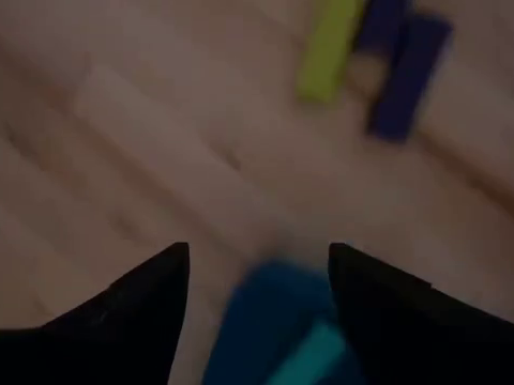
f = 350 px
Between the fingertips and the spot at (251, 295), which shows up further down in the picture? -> the spot at (251, 295)
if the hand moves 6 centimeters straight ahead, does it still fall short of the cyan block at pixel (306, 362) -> yes
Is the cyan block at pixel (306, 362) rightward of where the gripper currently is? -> yes
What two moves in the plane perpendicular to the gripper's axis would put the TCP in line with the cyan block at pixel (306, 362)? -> right: 4.1 centimeters / down: 13.1 centimeters
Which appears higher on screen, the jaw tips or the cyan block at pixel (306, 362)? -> the jaw tips
